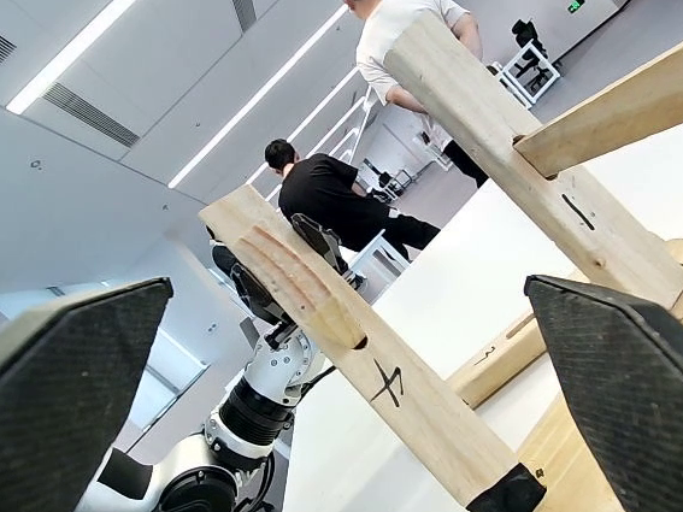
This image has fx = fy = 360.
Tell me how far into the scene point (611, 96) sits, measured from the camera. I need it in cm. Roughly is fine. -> 15 cm
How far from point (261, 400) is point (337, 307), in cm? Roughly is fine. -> 19 cm
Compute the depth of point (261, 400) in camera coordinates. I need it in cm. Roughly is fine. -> 33 cm
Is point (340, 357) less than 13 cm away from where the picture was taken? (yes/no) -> no
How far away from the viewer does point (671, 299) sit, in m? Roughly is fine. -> 0.20 m
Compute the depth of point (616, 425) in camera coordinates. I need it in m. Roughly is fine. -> 0.07 m
